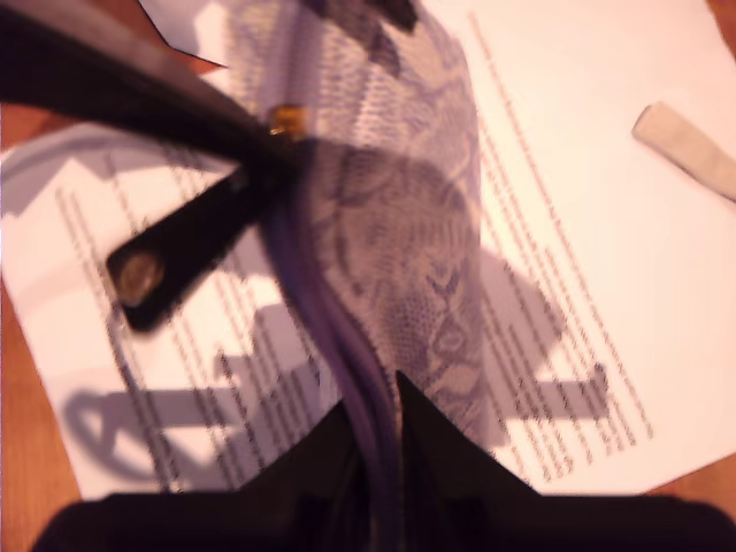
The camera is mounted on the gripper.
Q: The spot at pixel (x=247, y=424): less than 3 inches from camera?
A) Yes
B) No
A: B
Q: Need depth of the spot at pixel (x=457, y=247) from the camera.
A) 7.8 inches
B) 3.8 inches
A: A
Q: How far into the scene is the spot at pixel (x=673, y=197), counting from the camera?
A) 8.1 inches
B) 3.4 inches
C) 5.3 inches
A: A
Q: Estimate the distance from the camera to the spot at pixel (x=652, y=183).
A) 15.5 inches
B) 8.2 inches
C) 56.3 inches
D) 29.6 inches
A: B
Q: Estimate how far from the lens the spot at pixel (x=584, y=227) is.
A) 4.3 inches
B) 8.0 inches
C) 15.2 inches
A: B
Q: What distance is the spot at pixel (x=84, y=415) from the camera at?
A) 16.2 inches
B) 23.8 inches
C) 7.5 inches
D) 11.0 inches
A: C
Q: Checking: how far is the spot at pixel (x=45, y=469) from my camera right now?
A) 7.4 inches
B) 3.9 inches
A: A
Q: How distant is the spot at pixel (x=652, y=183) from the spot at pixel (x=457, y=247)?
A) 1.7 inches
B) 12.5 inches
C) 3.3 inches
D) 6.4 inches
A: C
